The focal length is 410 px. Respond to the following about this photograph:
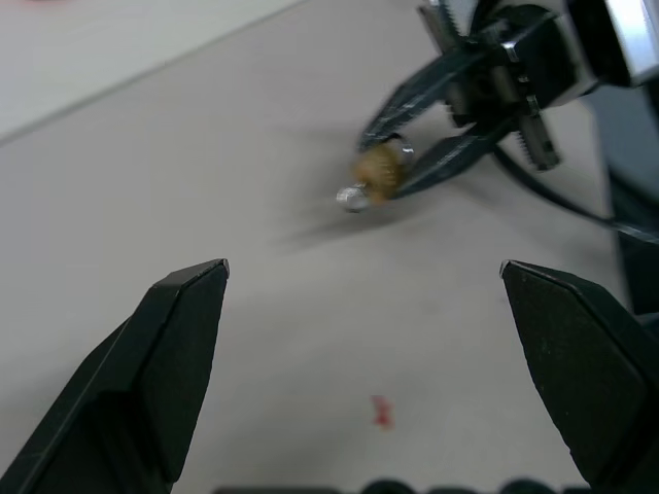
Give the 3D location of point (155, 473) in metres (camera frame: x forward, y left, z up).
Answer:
(0.067, 0.029, -0.038)

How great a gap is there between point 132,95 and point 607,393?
0.268 meters

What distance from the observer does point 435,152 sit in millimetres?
202

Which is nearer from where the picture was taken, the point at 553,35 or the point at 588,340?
the point at 588,340

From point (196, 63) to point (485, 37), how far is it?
7.89 inches

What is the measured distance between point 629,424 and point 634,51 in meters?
0.173

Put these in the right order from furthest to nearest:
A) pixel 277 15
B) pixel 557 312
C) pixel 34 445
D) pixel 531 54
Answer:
1. pixel 277 15
2. pixel 531 54
3. pixel 557 312
4. pixel 34 445

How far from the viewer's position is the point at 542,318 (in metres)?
0.086

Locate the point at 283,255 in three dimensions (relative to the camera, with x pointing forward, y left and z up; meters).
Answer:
(0.213, 0.024, -0.004)

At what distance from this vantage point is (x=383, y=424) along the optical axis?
0.180 meters

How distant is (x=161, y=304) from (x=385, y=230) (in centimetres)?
19.4

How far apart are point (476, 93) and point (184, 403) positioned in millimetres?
191

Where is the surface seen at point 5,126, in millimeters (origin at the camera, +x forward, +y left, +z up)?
(193, 156, 59)

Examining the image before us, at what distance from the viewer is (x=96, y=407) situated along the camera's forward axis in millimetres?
57

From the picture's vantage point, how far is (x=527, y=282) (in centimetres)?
9.2

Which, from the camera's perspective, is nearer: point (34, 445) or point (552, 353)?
point (34, 445)

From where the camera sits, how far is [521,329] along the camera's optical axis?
0.094 meters

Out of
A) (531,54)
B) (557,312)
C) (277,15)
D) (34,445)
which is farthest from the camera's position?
(277,15)

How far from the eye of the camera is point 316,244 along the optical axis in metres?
0.227

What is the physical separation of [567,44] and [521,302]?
5.84 inches

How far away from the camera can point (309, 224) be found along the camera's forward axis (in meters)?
0.233

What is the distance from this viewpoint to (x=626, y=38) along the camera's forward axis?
0.167 metres

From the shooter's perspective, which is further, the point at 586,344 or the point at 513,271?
the point at 513,271
